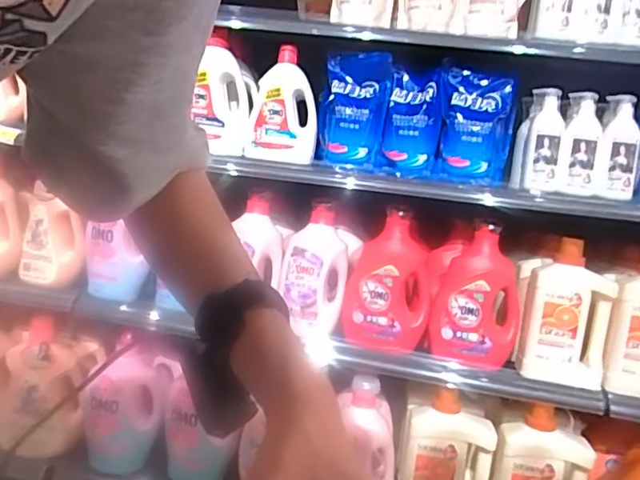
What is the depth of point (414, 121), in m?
1.14
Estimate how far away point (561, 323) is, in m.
1.13
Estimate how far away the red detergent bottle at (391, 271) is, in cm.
123.3
